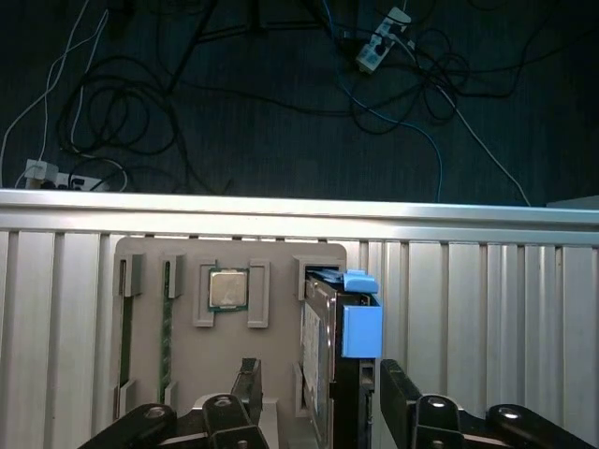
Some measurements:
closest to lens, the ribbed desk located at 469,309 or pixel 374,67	ribbed desk located at 469,309
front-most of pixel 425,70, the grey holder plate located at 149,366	grey holder plate located at 149,366
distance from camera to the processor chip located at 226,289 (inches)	12.7
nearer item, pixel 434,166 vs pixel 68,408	pixel 68,408
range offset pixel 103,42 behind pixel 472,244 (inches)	32.4
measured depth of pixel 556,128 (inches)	49.3
